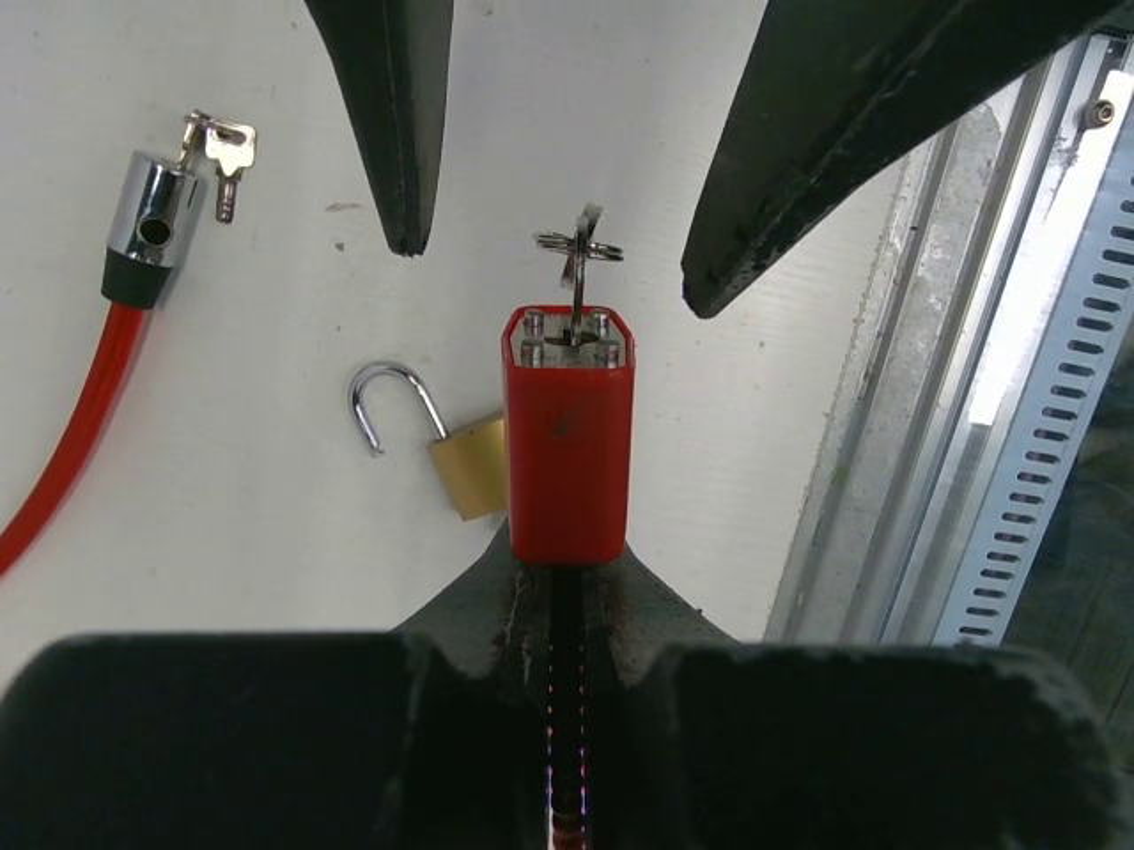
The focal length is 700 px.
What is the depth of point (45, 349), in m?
0.305
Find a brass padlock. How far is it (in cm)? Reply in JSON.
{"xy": [470, 461], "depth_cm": 31.0}
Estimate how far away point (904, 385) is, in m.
0.327
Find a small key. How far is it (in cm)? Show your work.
Pixel: (231, 142)
Edges: (230, 123), (230, 220)
Apparent span = 220 − 123 = 97 px
Actual span ≈ 3.8 cm
Distance from the camera = focal length × actual span / apparent span = 700 × 3.8 / 97 = 27.4 cm
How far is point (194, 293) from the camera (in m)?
0.301
